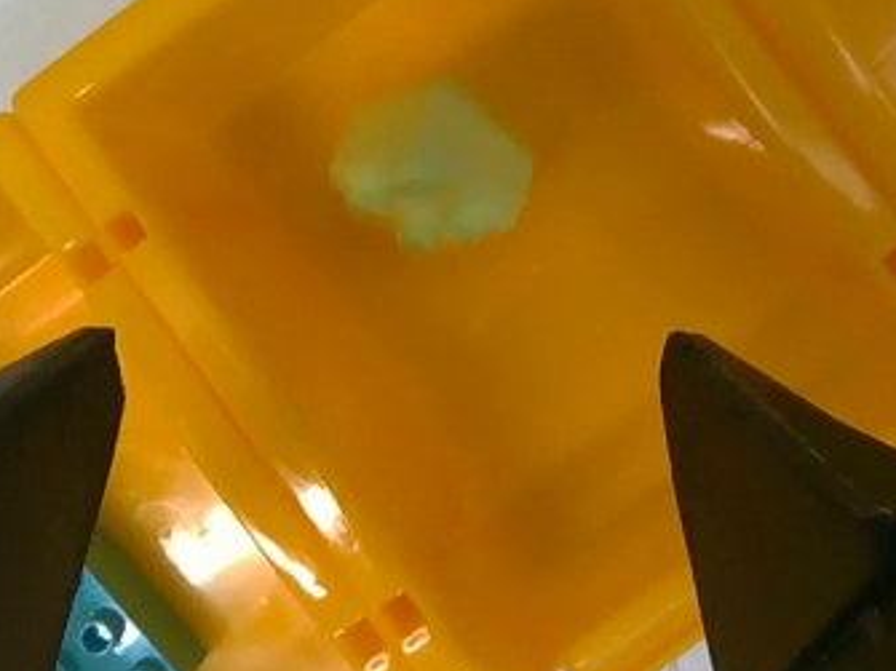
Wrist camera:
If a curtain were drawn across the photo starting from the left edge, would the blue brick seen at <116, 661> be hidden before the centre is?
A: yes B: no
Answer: A
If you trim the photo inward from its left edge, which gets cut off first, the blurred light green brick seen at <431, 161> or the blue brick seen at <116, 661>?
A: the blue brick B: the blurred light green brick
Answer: A
